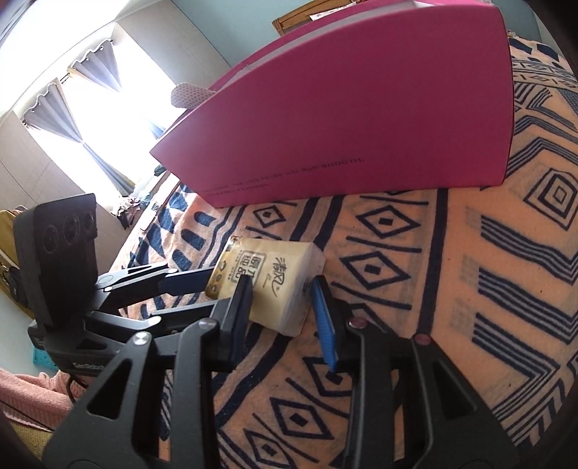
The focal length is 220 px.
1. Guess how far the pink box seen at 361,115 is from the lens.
9.6 cm
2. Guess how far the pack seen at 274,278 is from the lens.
12.1 cm
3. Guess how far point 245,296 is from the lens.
10.0 cm
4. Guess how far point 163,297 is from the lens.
22.0 cm
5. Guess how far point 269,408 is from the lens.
9.6 cm
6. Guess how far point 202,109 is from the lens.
12.5 cm
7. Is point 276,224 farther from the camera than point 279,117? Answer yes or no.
Yes
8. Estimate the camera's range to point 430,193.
11.7 cm
